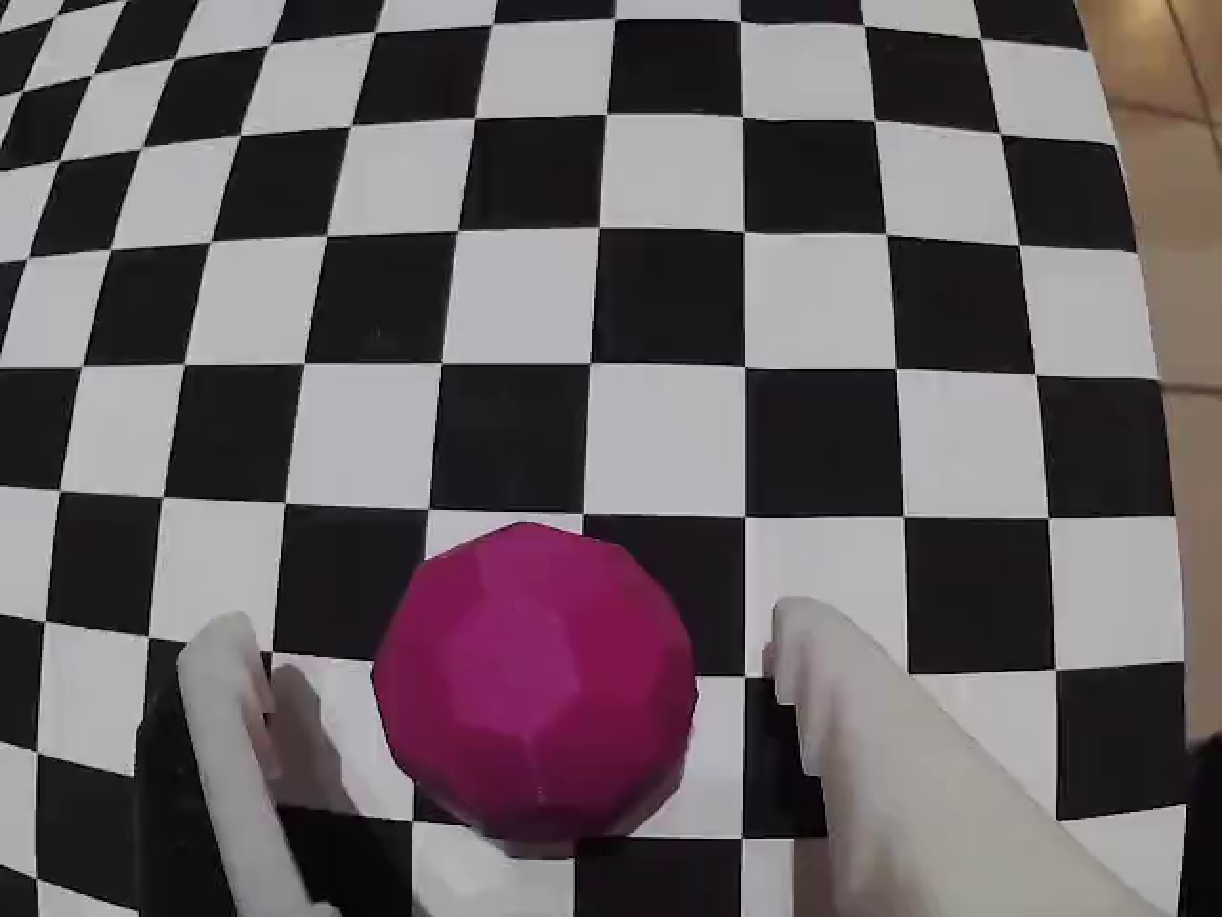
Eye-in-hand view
What gripper opening do I need for the pink ball, in m?
0.033 m

